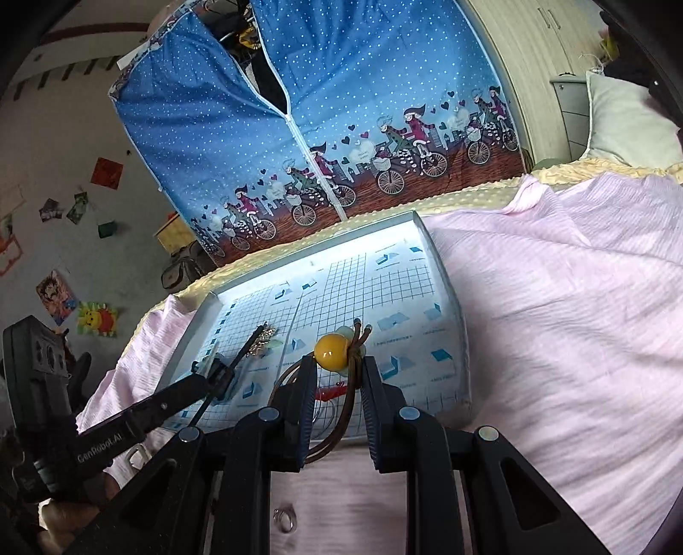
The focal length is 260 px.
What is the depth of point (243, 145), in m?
0.844
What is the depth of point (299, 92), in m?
0.709
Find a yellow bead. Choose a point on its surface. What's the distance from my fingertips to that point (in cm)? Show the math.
Where the fingertips would meet: pixel (339, 369), depth ≈ 12.9 cm
Yellow bead: pixel (331, 347), depth ≈ 11.5 cm
Forward = object depth − fingertip depth = 11.5 − 12.9 = -1.4 cm
Right of the fingertips ≈ -0.4 cm
Down from the fingertips ≈ -1.4 cm
Total distance = √(forward² + right² + down²) = √((-1.4)² + (-0.4)² + (-1.4)²) = 2.0 cm
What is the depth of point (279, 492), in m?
0.146
